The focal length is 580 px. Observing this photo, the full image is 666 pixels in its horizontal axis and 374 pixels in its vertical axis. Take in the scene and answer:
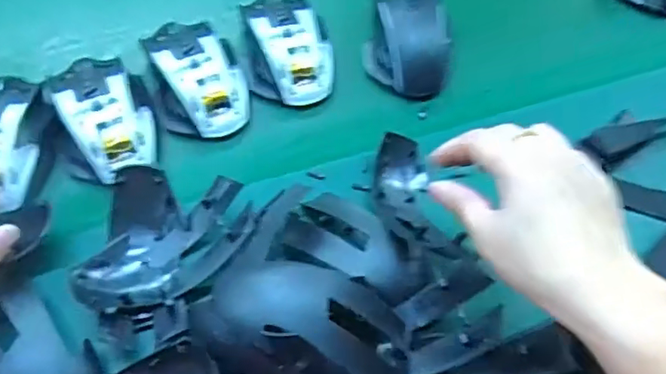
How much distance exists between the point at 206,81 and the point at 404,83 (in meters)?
0.160

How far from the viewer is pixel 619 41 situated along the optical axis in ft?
1.826

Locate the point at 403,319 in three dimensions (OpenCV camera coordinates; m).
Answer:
(0.044, 0.082, 0.358)

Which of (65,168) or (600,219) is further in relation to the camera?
(65,168)

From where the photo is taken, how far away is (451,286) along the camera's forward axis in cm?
36.2

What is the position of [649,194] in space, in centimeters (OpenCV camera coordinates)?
(23.7, 0.6, 44.5)

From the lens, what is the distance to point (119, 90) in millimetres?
424

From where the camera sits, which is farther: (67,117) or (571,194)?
(67,117)

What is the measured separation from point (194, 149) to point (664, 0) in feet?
1.495

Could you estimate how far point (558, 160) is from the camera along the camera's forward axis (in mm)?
306

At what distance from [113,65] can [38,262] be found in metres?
0.163

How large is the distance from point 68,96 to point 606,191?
0.356 m

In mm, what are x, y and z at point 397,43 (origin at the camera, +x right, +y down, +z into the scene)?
(52, -116, 476)

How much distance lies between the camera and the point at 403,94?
0.488 metres

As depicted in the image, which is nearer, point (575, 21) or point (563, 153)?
point (563, 153)

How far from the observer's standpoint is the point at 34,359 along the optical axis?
0.324 meters

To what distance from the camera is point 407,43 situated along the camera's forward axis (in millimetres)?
476

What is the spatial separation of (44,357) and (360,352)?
0.181 m

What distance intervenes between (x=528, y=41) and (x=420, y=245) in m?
0.285

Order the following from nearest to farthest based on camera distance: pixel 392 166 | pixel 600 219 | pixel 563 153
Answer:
pixel 600 219 < pixel 563 153 < pixel 392 166

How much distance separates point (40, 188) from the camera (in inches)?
16.22

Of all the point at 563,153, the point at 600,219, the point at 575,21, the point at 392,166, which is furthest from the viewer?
the point at 575,21

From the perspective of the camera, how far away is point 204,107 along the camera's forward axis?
0.440m
